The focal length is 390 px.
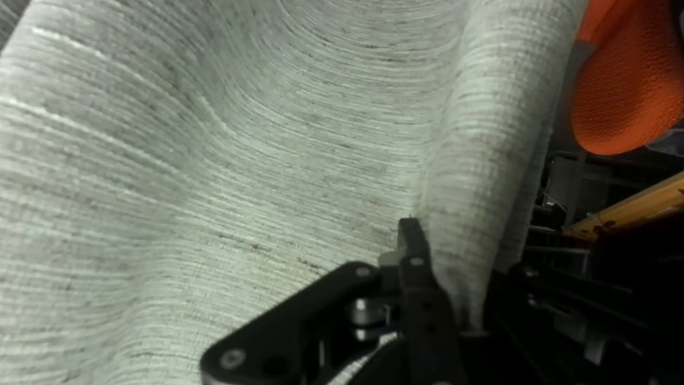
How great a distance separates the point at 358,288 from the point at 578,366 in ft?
0.184

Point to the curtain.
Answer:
[299, 176]

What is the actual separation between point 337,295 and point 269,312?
0.062 feet

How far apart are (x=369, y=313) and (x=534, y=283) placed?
49 mm

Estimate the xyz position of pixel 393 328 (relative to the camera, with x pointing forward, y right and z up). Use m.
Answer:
(0.125, 0.015, -0.043)

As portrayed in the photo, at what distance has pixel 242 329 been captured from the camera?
0.313 ft

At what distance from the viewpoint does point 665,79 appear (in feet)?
2.949

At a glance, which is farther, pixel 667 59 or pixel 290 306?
pixel 667 59

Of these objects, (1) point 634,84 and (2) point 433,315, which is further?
(1) point 634,84

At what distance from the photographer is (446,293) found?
0.339 feet

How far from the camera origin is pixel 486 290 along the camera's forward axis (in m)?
0.104

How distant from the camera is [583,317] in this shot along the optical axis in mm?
105

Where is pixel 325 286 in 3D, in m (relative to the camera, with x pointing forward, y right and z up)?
(0.113, -0.006, -0.026)

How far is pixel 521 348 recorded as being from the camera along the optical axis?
0.269 feet

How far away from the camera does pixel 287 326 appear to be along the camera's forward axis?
0.096 meters

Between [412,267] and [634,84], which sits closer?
[412,267]

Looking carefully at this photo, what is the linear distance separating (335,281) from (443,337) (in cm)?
3.8

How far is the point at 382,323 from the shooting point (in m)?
0.125
